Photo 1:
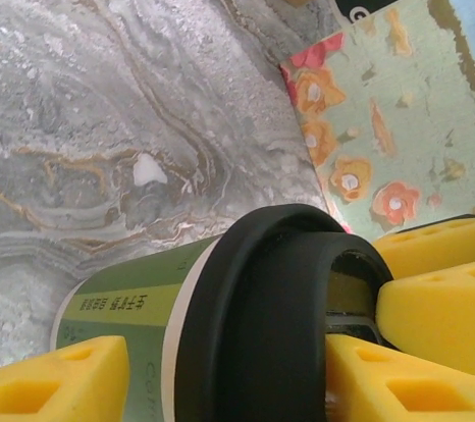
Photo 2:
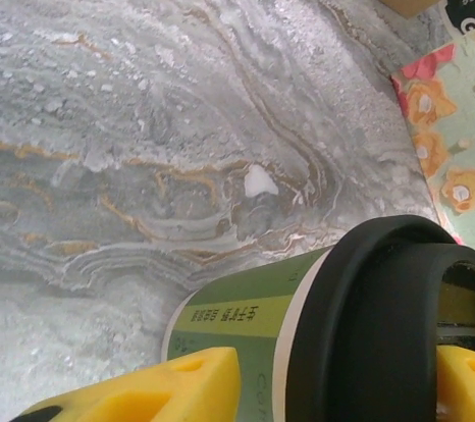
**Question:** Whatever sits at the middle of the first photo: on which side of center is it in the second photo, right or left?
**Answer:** right

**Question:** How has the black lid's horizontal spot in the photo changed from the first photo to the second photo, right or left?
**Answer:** right

